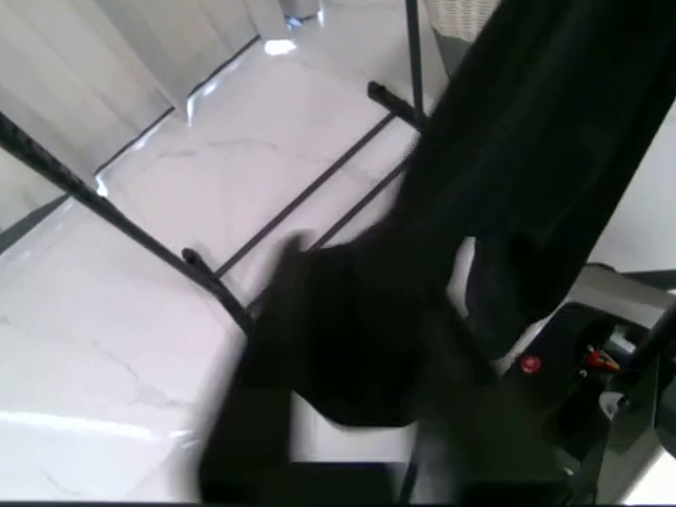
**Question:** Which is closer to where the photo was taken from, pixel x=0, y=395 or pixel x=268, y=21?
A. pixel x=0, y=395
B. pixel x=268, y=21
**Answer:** A.

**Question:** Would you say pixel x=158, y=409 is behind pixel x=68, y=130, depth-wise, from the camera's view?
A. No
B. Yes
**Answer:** A.

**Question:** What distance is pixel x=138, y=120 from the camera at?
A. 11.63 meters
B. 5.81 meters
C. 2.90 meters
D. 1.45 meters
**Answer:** D.

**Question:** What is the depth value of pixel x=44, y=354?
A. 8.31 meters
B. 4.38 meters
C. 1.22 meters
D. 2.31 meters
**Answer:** C.

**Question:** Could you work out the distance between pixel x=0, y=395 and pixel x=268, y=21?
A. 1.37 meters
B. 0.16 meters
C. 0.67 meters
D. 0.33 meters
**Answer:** A.

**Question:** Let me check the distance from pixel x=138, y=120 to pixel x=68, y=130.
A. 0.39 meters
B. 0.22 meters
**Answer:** B.

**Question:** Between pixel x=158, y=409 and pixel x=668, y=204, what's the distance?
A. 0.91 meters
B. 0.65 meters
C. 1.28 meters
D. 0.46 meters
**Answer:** C.

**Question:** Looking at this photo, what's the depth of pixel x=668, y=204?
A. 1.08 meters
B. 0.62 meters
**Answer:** A.

